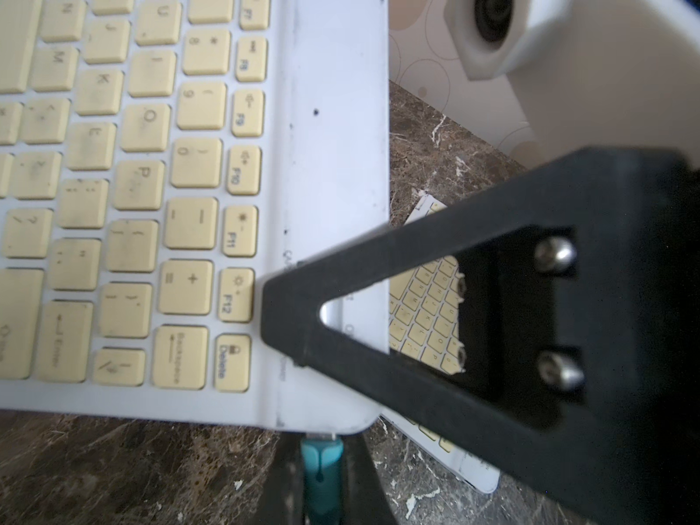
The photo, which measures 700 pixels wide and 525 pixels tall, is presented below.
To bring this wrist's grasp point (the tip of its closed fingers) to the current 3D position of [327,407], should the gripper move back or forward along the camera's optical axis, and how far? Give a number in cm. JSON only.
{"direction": "back", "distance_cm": 2.1}

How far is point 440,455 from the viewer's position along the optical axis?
220mm

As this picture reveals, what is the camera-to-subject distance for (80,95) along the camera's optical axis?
0.081m

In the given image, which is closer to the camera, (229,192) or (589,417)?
(589,417)

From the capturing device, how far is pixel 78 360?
0.238ft

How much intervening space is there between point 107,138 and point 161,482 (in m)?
0.182

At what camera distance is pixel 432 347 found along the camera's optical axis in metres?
0.263

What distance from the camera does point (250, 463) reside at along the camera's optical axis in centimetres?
18.2

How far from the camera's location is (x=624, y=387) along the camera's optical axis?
0.180 feet

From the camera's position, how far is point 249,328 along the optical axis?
76 mm

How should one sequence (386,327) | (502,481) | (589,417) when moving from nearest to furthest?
(589,417) < (386,327) < (502,481)

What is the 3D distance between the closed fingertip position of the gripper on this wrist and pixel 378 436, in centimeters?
14.2

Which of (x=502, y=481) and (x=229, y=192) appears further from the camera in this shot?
(x=502, y=481)

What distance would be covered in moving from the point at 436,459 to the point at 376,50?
9.37 inches

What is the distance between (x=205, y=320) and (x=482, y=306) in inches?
3.01

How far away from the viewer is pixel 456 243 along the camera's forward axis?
0.218 ft

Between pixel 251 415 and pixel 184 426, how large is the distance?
0.149 m

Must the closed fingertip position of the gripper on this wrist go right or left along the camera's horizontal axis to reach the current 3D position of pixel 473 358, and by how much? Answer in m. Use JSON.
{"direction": "right", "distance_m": 0.046}

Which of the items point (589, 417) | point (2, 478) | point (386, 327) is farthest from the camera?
point (2, 478)

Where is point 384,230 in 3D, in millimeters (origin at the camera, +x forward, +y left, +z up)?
(81, -9, 8)

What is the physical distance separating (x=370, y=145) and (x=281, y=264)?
4.0 centimetres

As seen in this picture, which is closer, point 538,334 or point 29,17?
point 538,334

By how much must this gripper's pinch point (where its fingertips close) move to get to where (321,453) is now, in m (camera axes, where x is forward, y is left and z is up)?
(-0.023, -0.003, 0.006)

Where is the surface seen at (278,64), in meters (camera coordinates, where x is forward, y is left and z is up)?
(0.085, 0.021, 0.055)

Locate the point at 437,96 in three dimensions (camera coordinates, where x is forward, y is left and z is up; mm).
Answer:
(583, -163, 298)

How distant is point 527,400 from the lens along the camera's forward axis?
0.068 meters

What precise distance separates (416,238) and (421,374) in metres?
0.028
